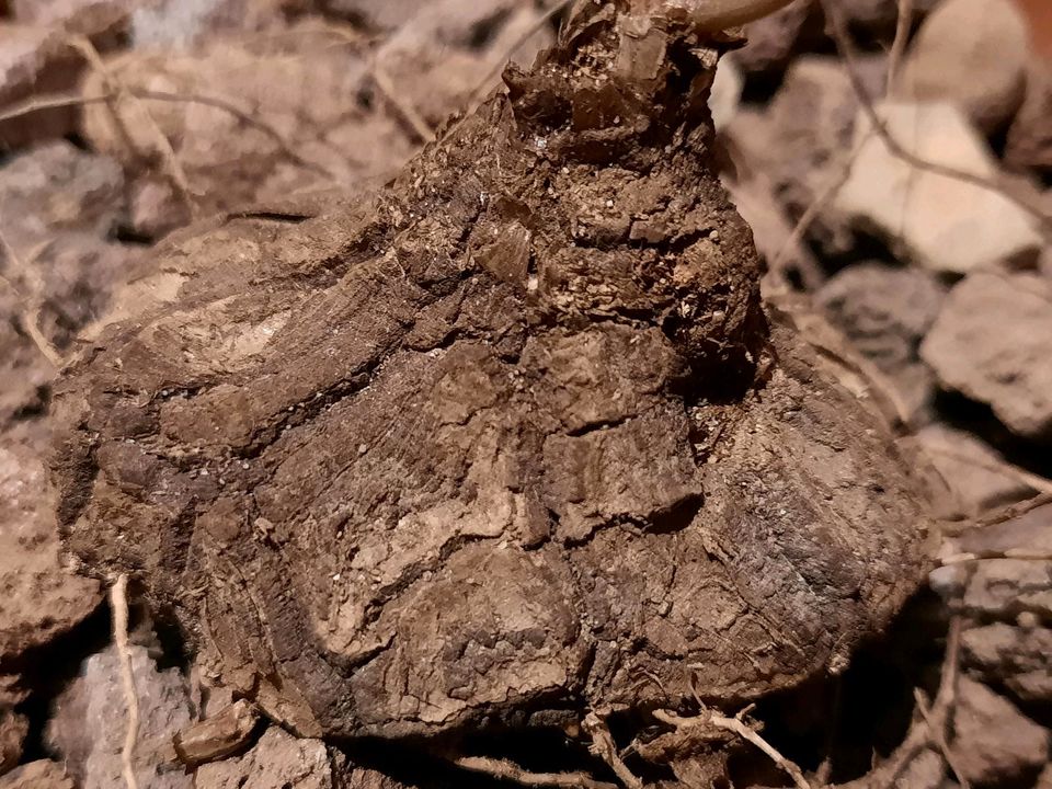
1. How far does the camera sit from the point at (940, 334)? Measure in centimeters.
~8.5 centimeters
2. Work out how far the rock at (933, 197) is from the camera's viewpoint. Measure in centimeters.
~8.8 centimeters
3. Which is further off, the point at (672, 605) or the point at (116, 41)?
the point at (116, 41)
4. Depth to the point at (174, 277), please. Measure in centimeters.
~7.1 centimeters
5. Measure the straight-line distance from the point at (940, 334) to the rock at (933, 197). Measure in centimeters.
~1.0 centimeters
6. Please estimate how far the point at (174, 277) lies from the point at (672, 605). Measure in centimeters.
~3.2 centimeters
